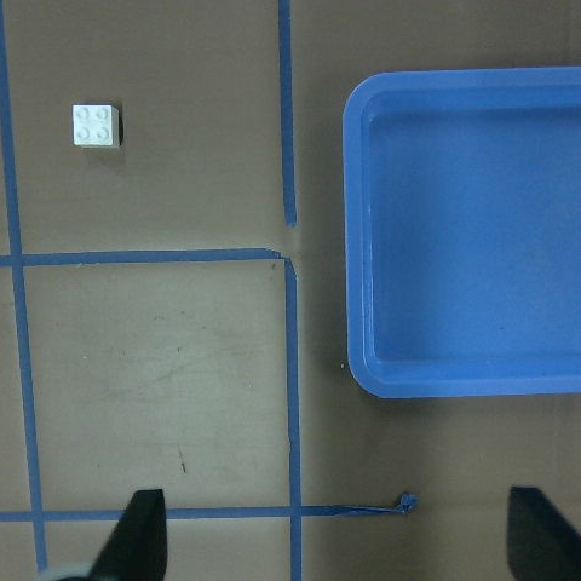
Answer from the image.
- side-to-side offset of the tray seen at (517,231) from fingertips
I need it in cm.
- right by 18 cm
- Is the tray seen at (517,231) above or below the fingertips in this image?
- above
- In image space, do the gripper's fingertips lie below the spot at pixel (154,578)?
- no
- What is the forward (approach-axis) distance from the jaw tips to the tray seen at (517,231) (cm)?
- 34 cm
